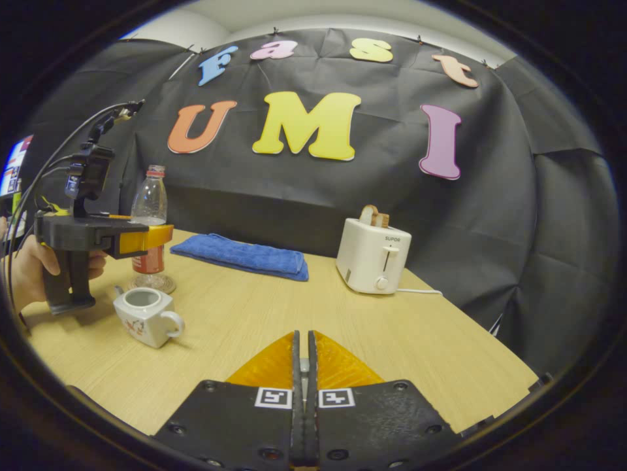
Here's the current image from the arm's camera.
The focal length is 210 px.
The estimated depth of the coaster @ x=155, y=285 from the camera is 28.2 centimetres.
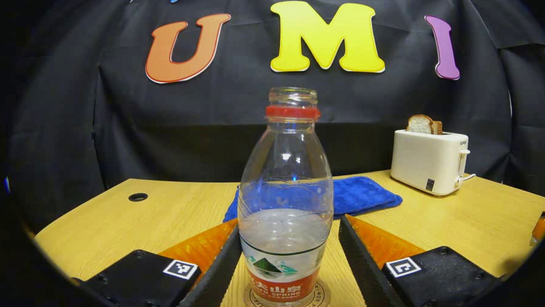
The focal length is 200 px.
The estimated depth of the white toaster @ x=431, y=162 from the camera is 32.2 centimetres.
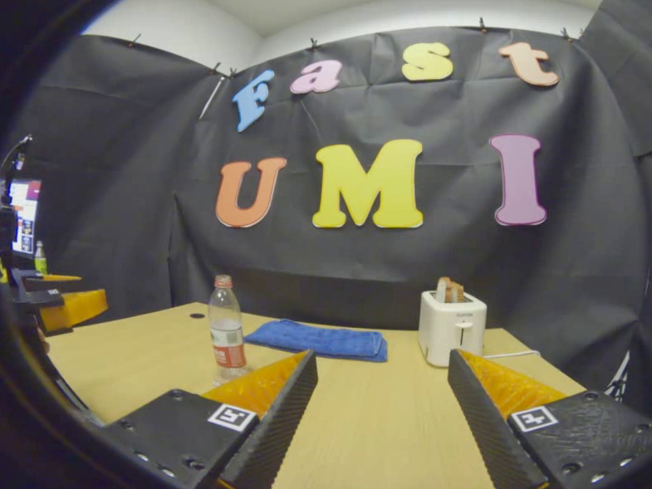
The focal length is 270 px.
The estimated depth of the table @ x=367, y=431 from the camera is 29.4 centimetres.
